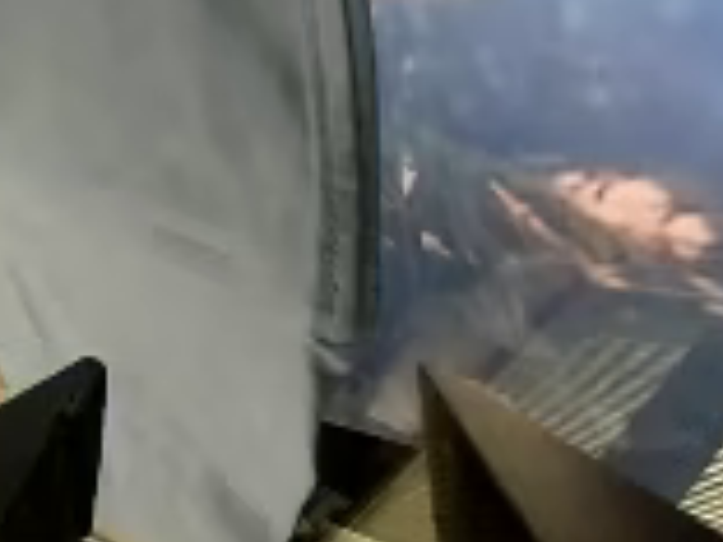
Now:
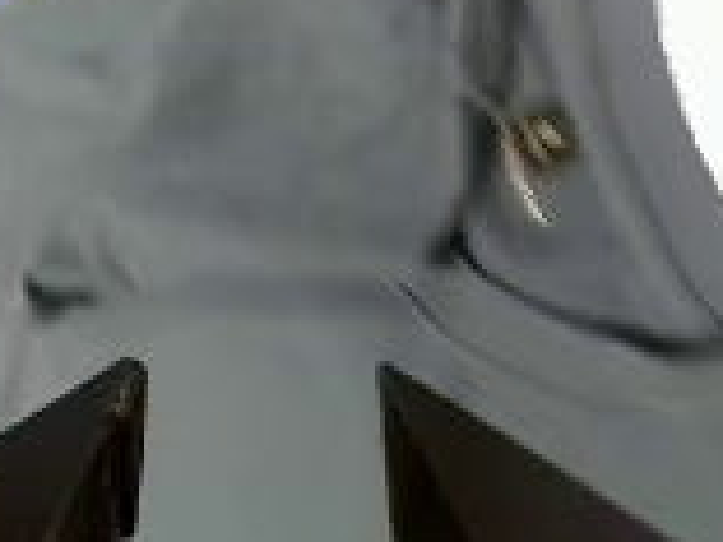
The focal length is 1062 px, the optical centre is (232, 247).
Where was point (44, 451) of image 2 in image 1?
on the gripper
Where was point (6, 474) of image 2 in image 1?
on the gripper
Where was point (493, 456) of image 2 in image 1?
on the gripper
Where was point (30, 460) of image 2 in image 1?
on the gripper
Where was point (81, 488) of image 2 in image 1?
on the gripper
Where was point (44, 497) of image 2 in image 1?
on the gripper
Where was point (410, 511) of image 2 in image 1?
on the gripper
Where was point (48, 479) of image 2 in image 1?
on the gripper
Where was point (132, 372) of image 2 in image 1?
on the gripper
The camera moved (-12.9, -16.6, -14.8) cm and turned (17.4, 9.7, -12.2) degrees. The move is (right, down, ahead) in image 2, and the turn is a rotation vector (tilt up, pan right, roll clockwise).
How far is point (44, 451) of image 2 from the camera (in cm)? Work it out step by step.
In image 1: it moves with the camera, so can't triangulate
Depth by eye ≈ 15.1 cm
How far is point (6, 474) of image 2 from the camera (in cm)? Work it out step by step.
In image 1: it moves with the camera, so can't triangulate
Depth by eye ≈ 14.3 cm
